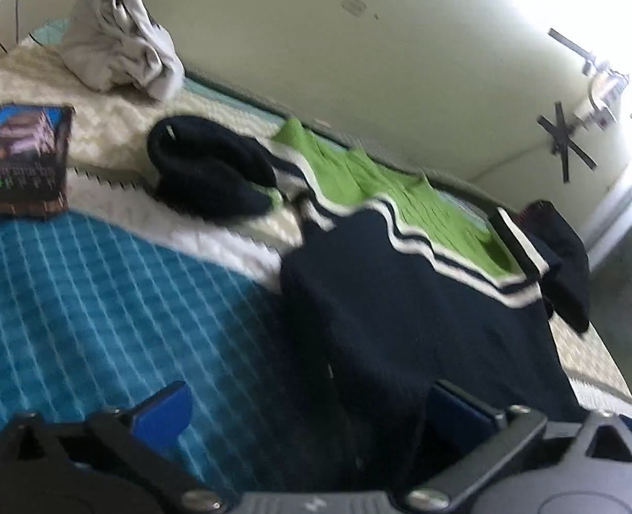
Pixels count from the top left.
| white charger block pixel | No white charger block in this image. |
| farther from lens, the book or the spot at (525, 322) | spot at (525, 322) |
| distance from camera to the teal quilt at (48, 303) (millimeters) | 149 |
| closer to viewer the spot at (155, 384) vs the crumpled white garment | spot at (155, 384) |
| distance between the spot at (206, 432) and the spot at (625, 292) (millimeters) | 923 |
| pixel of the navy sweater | (414, 313) |
